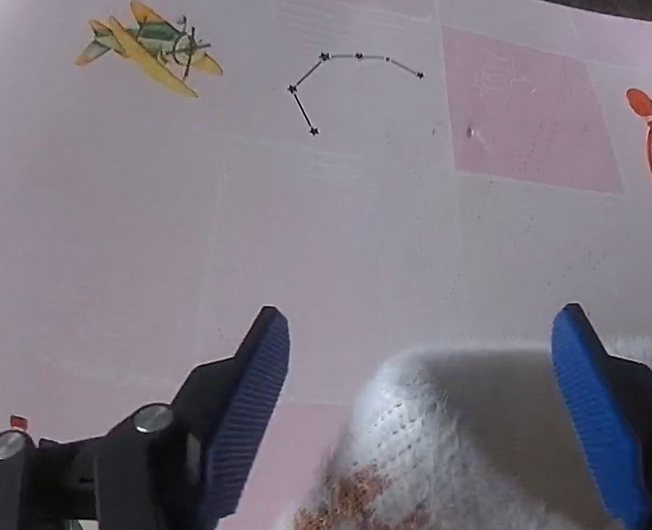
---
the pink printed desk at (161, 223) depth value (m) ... 0.192
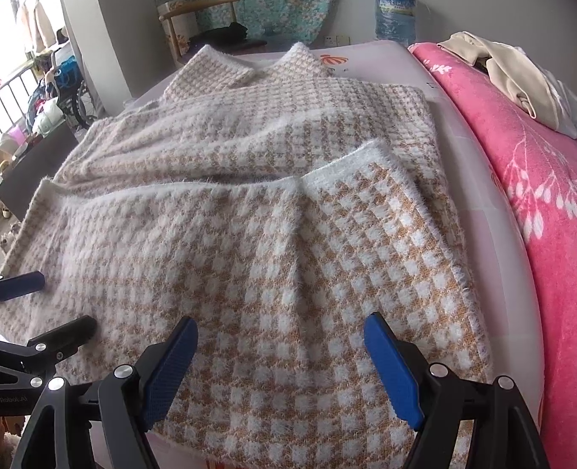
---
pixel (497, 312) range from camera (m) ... 0.118
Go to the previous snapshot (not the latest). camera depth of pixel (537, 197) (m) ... 0.228
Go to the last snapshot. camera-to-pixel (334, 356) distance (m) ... 0.117
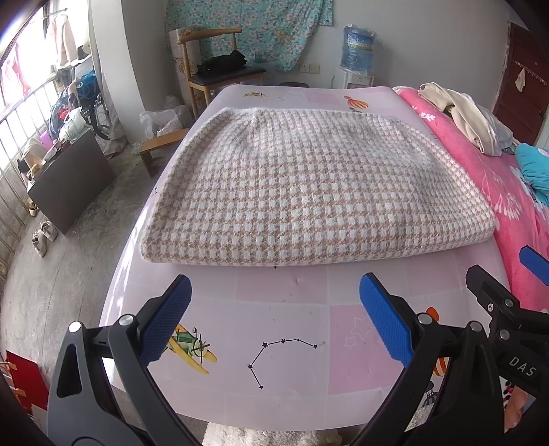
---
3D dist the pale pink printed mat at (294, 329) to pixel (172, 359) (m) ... 0.134
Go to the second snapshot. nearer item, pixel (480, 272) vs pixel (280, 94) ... pixel (480, 272)
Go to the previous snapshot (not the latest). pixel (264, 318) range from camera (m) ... 0.131
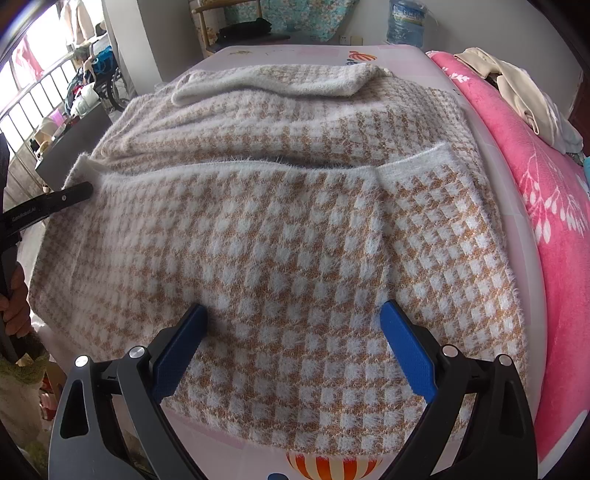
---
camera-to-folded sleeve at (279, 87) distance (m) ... 0.182
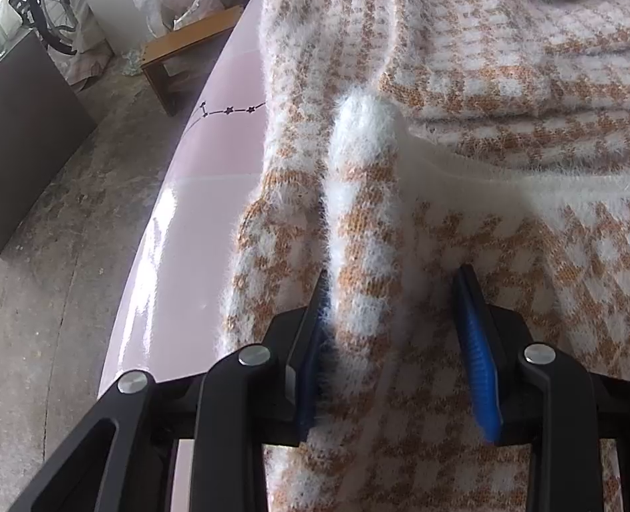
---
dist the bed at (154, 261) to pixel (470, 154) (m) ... 0.145
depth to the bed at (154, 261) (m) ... 0.183
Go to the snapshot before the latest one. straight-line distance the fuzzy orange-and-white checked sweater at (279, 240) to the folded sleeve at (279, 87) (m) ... 0.163
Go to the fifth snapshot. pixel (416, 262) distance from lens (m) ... 0.114
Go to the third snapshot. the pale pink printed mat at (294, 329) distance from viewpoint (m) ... 0.186
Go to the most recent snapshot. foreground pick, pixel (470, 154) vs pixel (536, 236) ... pixel (536, 236)
